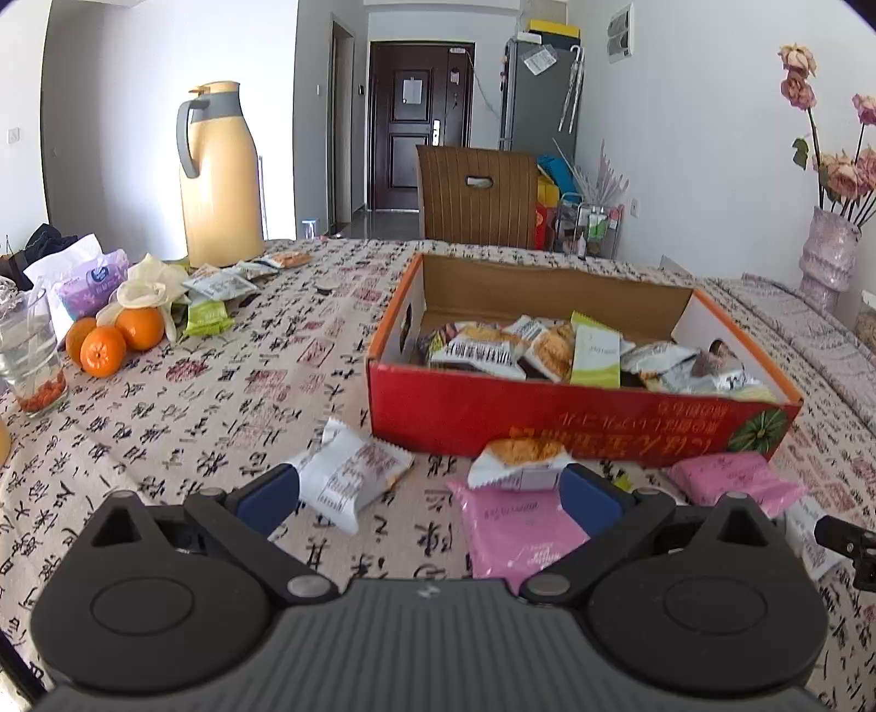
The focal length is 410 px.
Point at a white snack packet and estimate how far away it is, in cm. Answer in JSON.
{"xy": [356, 474], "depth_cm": 21.9}
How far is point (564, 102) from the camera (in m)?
2.444
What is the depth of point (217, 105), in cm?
47.1
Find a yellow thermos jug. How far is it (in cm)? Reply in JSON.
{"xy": [219, 176], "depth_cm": 51.7}
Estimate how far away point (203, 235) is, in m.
0.554
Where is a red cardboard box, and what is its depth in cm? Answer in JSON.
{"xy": [575, 417], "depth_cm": 23.5}
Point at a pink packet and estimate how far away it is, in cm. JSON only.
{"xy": [509, 521], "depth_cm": 20.1}
